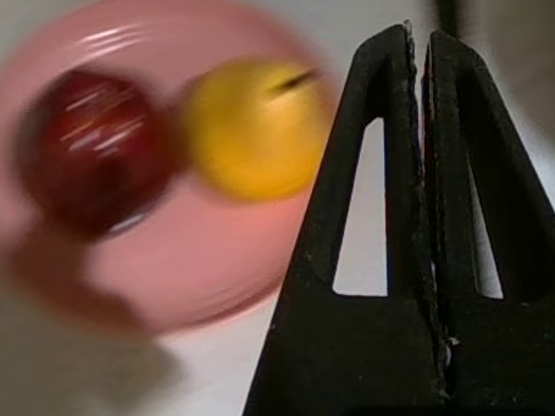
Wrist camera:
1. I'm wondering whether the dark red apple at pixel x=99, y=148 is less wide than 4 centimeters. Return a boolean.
False
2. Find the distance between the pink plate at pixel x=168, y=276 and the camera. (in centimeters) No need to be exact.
38
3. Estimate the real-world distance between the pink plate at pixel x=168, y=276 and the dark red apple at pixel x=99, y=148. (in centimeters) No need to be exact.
8
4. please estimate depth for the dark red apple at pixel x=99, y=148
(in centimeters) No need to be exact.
32
